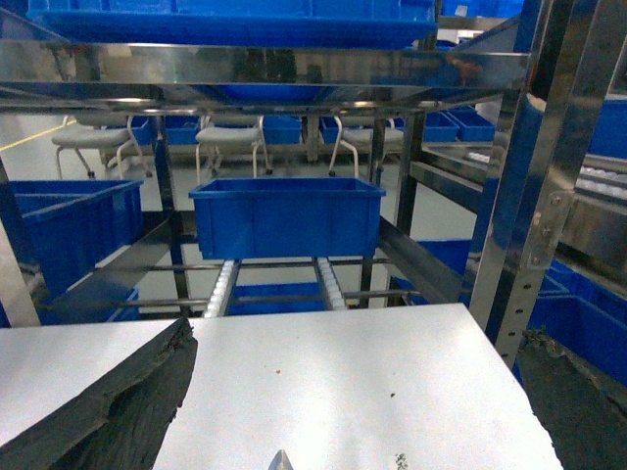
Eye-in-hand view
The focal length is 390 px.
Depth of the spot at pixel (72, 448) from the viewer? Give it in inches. Somewhere near 2.4 inches.
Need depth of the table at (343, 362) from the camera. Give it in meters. Approximately 0.478 meters.
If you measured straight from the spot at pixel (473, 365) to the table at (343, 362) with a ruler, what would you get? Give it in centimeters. 15.9 centimeters
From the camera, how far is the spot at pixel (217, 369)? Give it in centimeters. I'd say 46.6 centimeters.
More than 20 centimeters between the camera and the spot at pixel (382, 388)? Yes.
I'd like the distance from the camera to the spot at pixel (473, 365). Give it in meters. 0.476 meters.
